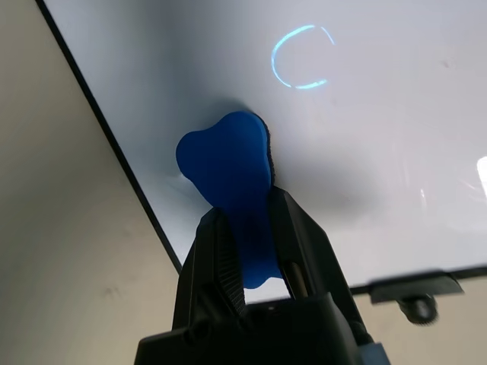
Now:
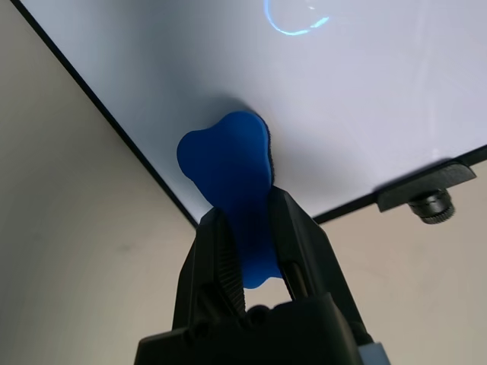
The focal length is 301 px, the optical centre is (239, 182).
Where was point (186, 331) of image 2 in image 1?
on the gripper
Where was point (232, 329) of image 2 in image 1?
on the gripper
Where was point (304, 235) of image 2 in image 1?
on the gripper
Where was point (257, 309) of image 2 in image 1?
on the gripper
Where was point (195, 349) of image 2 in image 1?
on the gripper
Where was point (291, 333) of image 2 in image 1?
on the gripper
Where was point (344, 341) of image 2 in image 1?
on the gripper
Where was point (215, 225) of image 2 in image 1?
on the gripper
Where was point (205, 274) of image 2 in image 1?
on the gripper
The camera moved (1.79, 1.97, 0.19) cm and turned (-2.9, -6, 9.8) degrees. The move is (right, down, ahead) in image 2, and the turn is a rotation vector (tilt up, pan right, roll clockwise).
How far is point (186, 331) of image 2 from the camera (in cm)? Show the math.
In image 1: it moves with the camera, so can't triangulate
Depth by eye ≈ 6.8 cm
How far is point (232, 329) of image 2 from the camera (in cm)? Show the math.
In image 1: it moves with the camera, so can't triangulate
Depth by eye ≈ 6.5 cm
